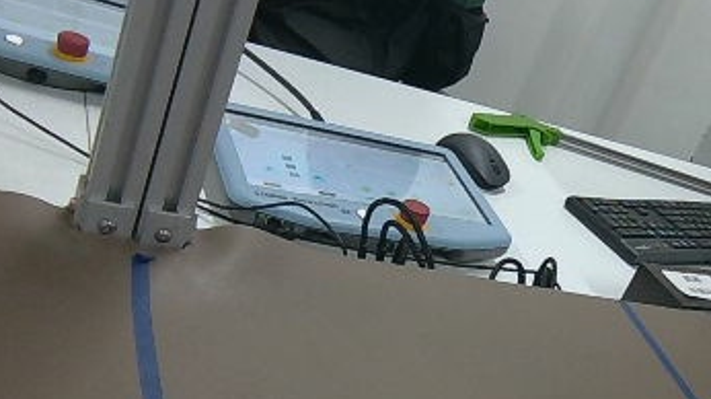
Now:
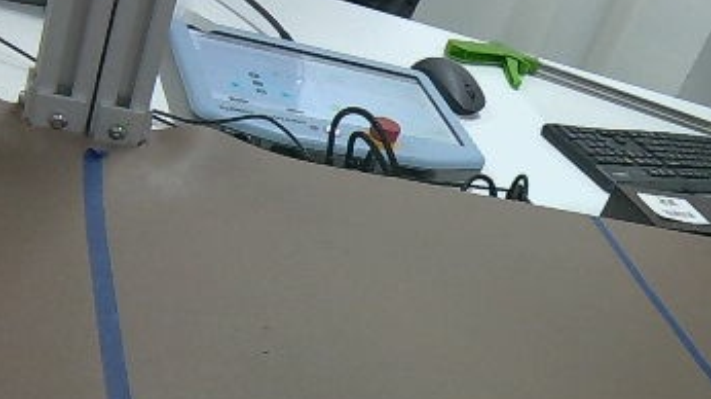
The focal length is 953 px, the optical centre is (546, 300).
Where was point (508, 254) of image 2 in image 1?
[540, 345]
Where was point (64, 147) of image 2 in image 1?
[112, 252]
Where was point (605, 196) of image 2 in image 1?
[630, 273]
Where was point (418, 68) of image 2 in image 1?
[444, 145]
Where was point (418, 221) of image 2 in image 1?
[452, 314]
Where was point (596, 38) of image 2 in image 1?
[612, 101]
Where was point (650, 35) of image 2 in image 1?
[666, 97]
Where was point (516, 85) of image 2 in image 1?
[539, 157]
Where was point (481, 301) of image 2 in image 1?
[516, 397]
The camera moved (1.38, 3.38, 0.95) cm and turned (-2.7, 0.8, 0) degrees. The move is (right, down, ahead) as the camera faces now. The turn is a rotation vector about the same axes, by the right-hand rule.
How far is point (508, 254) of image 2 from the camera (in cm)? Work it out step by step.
Same point in image 1: (540, 345)
Lens distortion: small
With the camera's turn undone = (540, 345) rotated by (2.7, -0.8, 0) degrees = (527, 300)
Parallax in y = 300 - 254 = 46 px
Pixels from centre = 300 - 300 = 0 px
Depth = (focal length · move down - pixels from centre · move ahead) / parallax = (953 · 3.38 - 0 · 0.95) / 46 = (3221.14 - 0) / 46 = 3221.14 / 46 = 70.0 cm
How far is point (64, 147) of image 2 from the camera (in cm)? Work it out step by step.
Same point in image 1: (112, 252)
Lens distortion: small
With the camera's turn undone = (112, 252) rotated by (2.7, -0.8, 0) degrees = (94, 206)
Parallax in y = 206 - 147 = 59 px
Pixels from centre = 206 - 300 = -94 px
Depth = (focal length · move down - pixels from centre · move ahead) / parallax = (953 · 3.38 - (-94) · 0.95) / 59 = (3221.14 - (-89.3)) / 59 = 3310.44 / 59 = 56.1 cm
